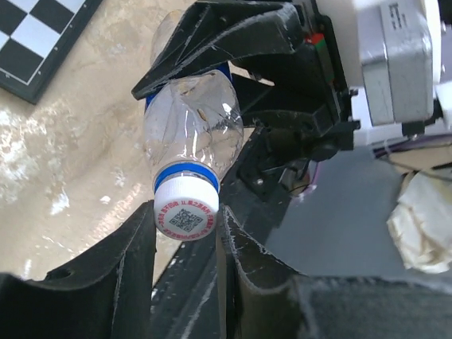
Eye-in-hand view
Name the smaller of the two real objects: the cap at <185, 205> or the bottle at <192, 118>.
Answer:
the cap
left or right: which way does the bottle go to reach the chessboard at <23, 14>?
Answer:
left
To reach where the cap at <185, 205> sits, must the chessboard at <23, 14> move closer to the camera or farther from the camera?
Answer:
closer
